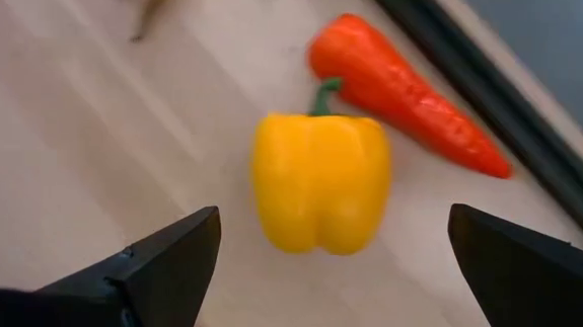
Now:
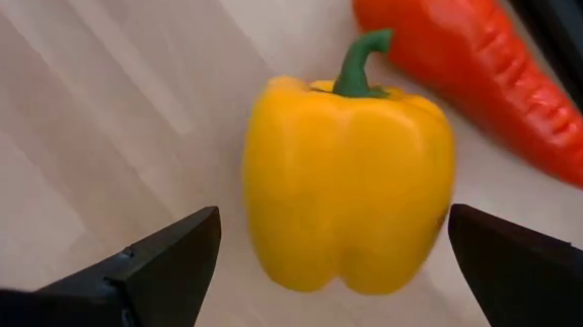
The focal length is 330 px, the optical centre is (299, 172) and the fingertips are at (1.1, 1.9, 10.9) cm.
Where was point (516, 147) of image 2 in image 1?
[434, 147]
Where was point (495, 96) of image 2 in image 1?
[408, 112]
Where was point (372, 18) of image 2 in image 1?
[324, 70]
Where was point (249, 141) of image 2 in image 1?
[255, 152]
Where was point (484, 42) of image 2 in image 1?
[392, 76]
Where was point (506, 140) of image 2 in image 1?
[427, 143]
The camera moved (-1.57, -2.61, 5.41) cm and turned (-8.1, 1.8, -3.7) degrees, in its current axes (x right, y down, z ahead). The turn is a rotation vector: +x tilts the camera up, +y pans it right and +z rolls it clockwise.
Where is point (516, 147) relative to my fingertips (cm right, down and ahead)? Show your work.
Match in image 1: (434, 147)
Lens distortion: small
Corrected for the turn = (434, 147) rotated by (8.1, -1.8, 3.7) degrees = (427, 108)
Shift in x = 427 − 516 = -89 px
Pixels from centre = 427 − 299 = 128 px
Depth = (focal length × move right − pixels from centre × move ahead) / shift = (330 × (-1.57) − 128 × 5.41) / (-89) = (-518.1 − 692.48) / (-89) = -1210.58 / (-89) = 13.6 cm
Right of the camera ≈ 9.1 cm
Down from the camera ≈ -1.1 cm
From the fingertips = (right, down, depth) − fingertips = (9.1, -1.1, 13.6) − (1.1, 1.9, 10.9) = (8.0, -3.0, 2.7) cm
Between the fingers? no
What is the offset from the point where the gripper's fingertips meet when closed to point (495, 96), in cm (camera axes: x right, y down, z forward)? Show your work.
Match in image 1: (408, 112)
Lens distortion: small
Corrected for the turn = (408, 112) rotated by (8.1, -1.8, 3.7) degrees = (405, 70)
Shift in x = 405 − 495 = -90 px
Pixels from centre = 405 − 299 = 106 px
Depth = (focal length × move right − pixels from centre × move ahead) / shift = (330 × (-1.57) − 106 × 5.41) / (-90) = (-518.1 − 573.46) / (-90) = -1091.56 / (-90) = 12.1 cm
Right of the camera = (x − centre x) × depth / focal length = (495 − 299) × 12.1 / 330 = 7.2 cm
Down from the camera = (y − centre y) × depth / focal length = (96 − 172) × 12.1 / 330 = -2.8 cm
From the fingertips = (right, down, depth) − fingertips = (7.2, -2.8, 12.1) − (1.1, 1.9, 10.9) = (6.1, -4.7, 1.2) cm
Between the fingers? no
